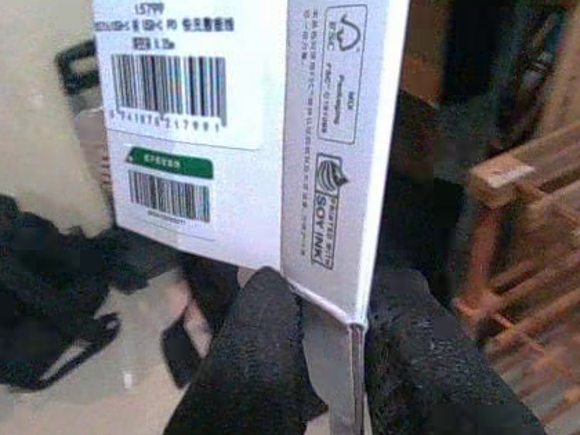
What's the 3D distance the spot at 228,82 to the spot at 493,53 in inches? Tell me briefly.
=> Around 19.7 inches, point to point.
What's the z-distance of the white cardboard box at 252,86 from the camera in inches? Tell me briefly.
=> Close to 4.2 inches.
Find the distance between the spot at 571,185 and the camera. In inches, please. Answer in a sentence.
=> Its depth is about 21.0 inches.
